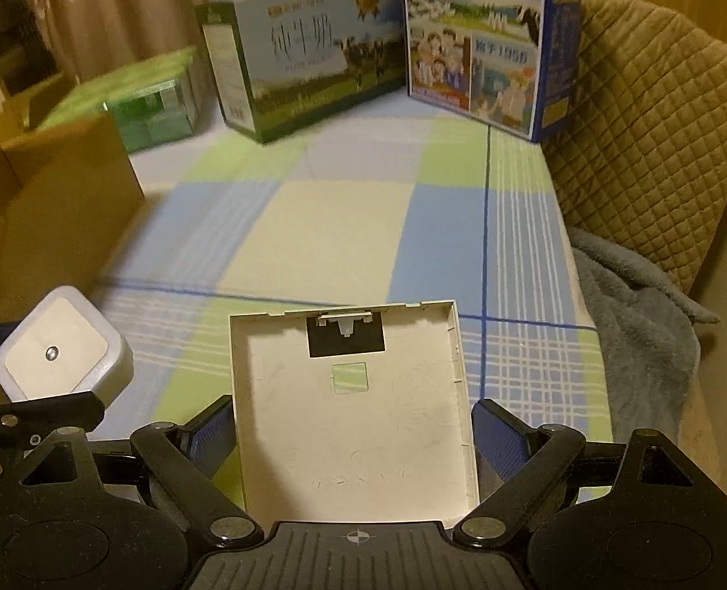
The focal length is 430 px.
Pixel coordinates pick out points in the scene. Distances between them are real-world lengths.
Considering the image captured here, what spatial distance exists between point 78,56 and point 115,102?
1487mm

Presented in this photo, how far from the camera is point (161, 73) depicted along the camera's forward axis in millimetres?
557

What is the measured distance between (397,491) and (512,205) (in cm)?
34.2

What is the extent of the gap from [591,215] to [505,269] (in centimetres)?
40.5

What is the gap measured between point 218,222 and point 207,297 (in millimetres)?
109

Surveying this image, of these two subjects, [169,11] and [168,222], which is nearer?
[168,222]

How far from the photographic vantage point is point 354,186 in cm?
44.6

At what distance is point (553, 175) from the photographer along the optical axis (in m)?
0.597

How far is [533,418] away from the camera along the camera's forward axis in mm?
252

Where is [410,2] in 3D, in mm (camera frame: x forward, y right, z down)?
(488, 65, -402)

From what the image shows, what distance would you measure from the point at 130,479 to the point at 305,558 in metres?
0.052

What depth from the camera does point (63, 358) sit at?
160 millimetres

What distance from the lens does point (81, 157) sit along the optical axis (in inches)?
13.58

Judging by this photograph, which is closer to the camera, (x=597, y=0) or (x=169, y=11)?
(x=597, y=0)

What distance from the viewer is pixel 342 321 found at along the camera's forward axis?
0.145 metres

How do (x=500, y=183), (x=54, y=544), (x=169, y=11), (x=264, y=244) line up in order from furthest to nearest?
(x=169, y=11)
(x=500, y=183)
(x=264, y=244)
(x=54, y=544)

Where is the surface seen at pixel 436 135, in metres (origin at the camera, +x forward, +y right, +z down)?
(0.513, 0.093, -0.202)

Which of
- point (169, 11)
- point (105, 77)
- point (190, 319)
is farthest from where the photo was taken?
point (169, 11)

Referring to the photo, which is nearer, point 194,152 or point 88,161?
point 88,161

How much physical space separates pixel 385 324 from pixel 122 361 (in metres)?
0.118

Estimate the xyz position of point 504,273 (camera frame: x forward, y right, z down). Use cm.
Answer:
(34.2, 11.7, -1.8)

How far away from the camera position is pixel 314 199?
0.437m

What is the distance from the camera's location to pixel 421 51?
533mm
